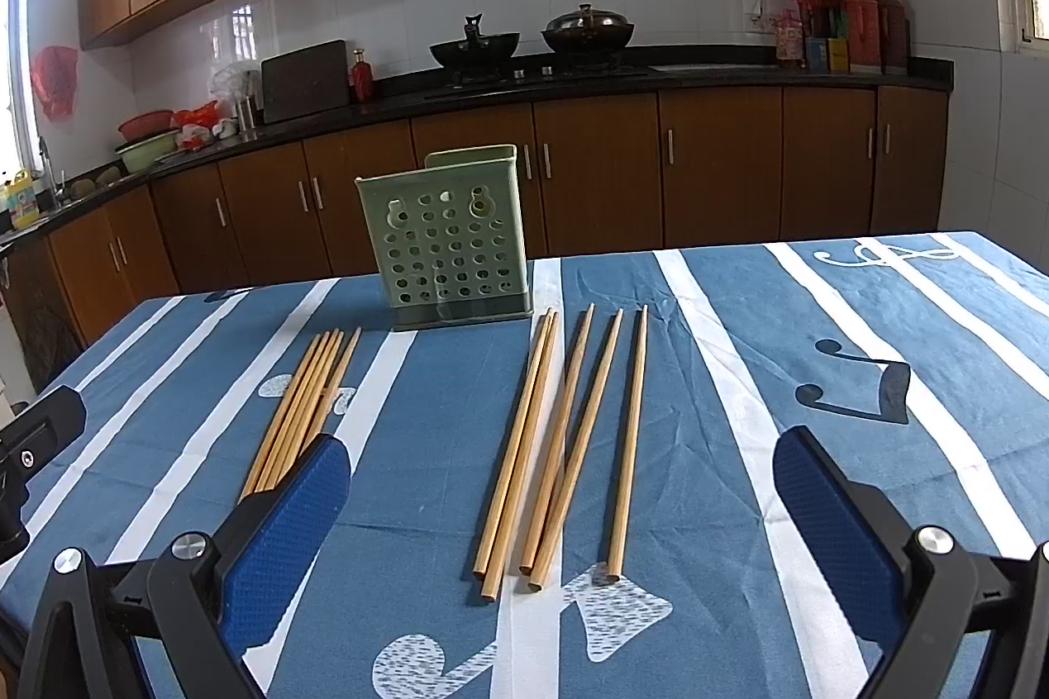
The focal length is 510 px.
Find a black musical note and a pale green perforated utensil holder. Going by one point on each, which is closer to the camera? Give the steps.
Black musical note: pixel (892, 399), depth ≈ 30.1 cm
Pale green perforated utensil holder: pixel (446, 224), depth ≈ 41.5 cm
Comparison: 30.1 < 41.5
Closer to the camera: black musical note
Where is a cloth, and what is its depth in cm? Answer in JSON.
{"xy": [960, 384], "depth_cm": 29.7}
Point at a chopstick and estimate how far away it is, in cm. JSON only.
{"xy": [607, 354], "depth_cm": 38.7}
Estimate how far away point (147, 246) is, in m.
1.498
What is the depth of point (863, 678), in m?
0.141
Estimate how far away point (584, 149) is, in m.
1.542
